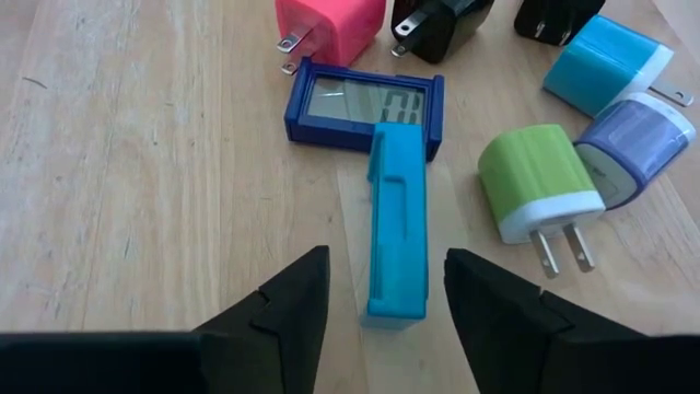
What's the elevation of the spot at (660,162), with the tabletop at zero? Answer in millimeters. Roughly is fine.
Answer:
27
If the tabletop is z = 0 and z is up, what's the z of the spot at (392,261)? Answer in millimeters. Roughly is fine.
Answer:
33
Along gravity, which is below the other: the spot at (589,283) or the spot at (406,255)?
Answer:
spot at (589,283)
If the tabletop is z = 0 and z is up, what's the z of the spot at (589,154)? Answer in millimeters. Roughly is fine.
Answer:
24
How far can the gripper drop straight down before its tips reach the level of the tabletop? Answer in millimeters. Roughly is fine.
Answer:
23
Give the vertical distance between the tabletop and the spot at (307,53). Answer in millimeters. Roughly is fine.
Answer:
16
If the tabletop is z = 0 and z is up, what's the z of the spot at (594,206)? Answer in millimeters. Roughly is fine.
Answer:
29
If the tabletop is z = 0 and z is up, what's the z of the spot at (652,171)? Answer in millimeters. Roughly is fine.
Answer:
27
